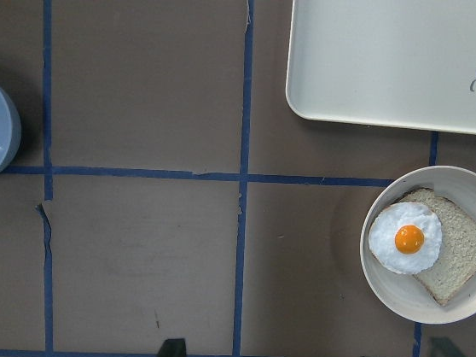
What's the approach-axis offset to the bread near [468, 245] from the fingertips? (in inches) 13 in forward.
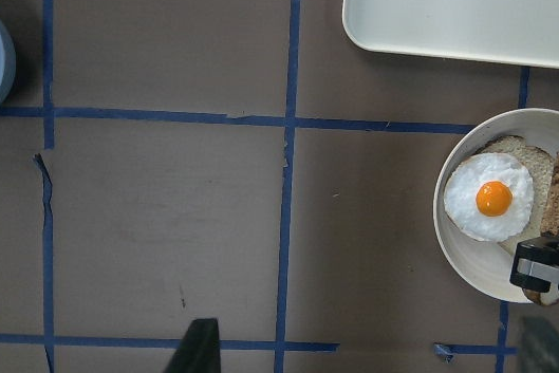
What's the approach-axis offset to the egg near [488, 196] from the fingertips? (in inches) 13 in forward.
